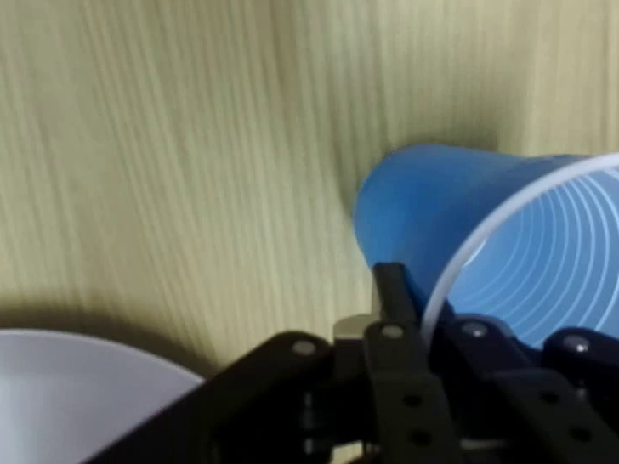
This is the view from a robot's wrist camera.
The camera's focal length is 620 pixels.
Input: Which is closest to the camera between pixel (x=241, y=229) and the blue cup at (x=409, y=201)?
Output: It's the blue cup at (x=409, y=201).
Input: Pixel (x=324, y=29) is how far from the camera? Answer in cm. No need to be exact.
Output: About 23 centimeters from the camera.
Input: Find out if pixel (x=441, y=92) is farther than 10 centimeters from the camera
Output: Yes
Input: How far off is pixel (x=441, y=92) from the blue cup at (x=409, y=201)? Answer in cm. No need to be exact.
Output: Roughly 8 centimeters.
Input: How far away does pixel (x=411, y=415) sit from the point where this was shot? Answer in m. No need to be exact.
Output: I'd estimate 0.10 meters.
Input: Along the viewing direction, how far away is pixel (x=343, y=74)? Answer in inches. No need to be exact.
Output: 9 inches.
